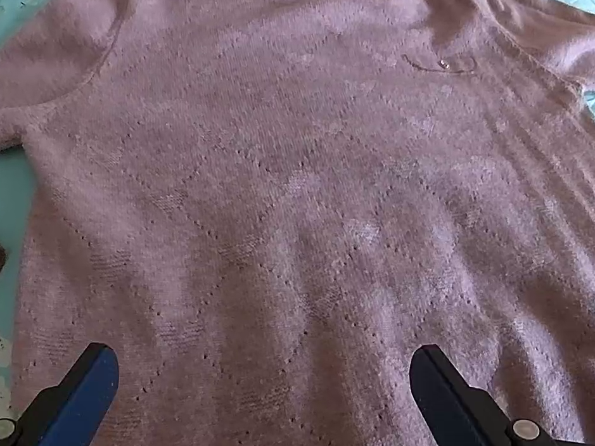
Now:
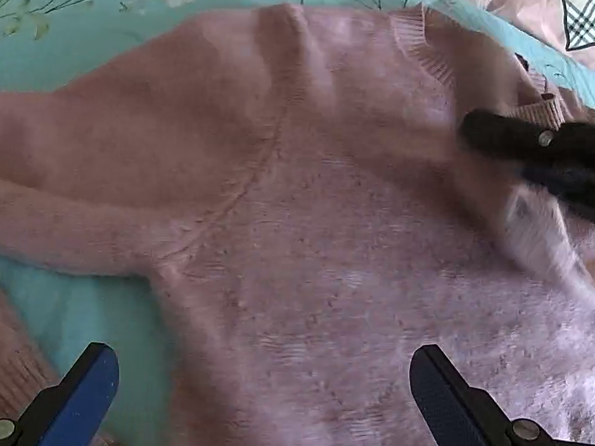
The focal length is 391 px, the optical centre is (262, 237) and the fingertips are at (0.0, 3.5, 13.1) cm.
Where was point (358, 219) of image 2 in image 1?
[173, 74]
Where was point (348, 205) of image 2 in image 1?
[166, 68]
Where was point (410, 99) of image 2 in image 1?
out of view
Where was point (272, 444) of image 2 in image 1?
[90, 220]
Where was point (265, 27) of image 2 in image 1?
out of view
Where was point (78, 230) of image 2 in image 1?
out of view
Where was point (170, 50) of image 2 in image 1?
[46, 16]
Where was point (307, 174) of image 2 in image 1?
[135, 59]
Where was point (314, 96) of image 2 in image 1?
[141, 12]
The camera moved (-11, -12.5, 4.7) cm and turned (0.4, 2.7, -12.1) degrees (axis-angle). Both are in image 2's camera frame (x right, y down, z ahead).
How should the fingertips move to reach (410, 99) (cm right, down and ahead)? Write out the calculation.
Same point in image 1: out of view, so can't triangulate
Depth ≈ 25.6 cm
Right of the camera ≈ 10.7 cm
Down from the camera ≈ -10.0 cm
Offset = (right, down, depth) − fingertips = (10.7, -10.0, 25.6) − (0.0, 3.5, 13.1) = (10.7, -13.5, 12.5) cm
Between the fingers? no
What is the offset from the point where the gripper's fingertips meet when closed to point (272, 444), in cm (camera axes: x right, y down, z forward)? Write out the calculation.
Same point in image 1: (90, 220)
Lens distortion: too large to triangulate
Depth ≈ 16.1 cm
Right of the camera ≈ 0.4 cm
Down from the camera ≈ 9.5 cm
Offset = (right, down, depth) − fingertips = (0.4, 9.5, 16.1) − (0.0, 3.5, 13.1) = (0.4, 6.0, 3.0) cm
Between the fingers? no
